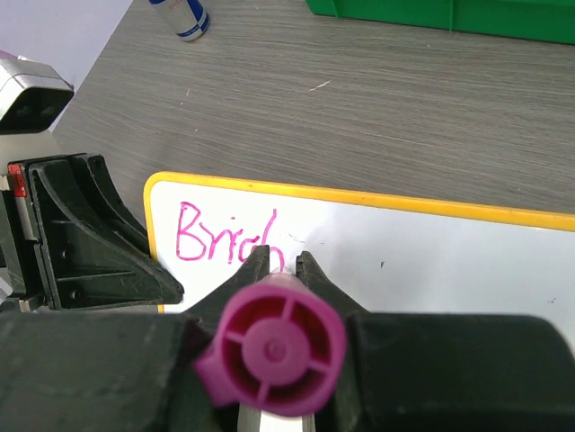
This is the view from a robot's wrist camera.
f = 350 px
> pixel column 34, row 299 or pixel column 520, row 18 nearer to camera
pixel column 34, row 299
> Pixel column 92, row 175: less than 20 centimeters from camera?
no
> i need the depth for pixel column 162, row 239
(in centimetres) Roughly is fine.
24 centimeters
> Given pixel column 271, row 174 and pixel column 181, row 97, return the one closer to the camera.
pixel column 271, row 174
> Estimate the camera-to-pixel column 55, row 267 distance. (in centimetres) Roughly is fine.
22 centimeters
